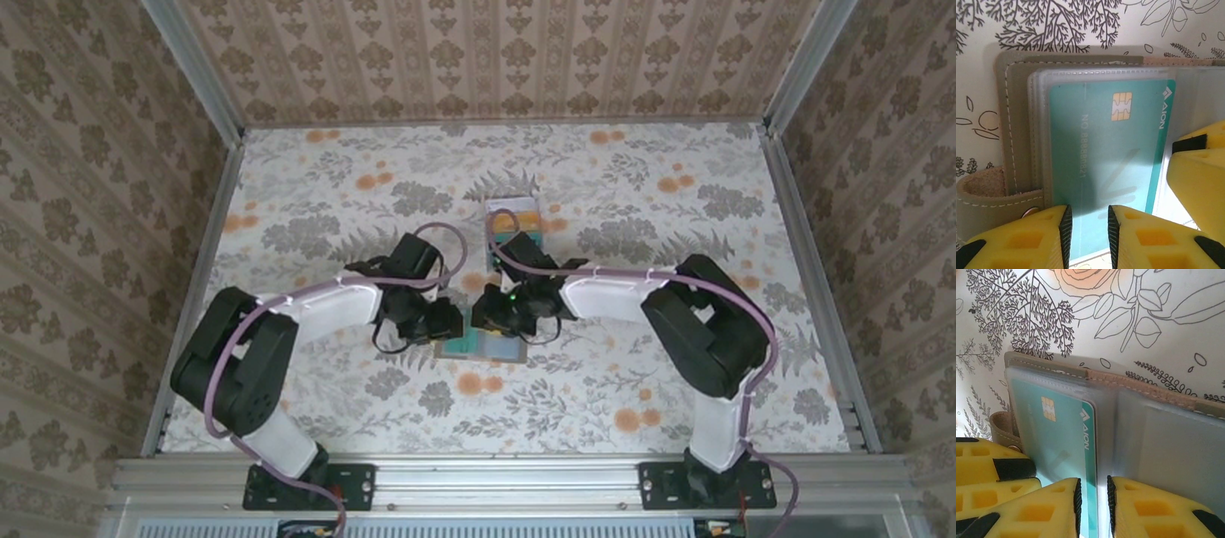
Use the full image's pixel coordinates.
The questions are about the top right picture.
hand lateral shift for the open card holder at (1019, 146)	left by 2.6 cm
the open card holder at (1019, 146) depth from viewpoint	8.0 cm
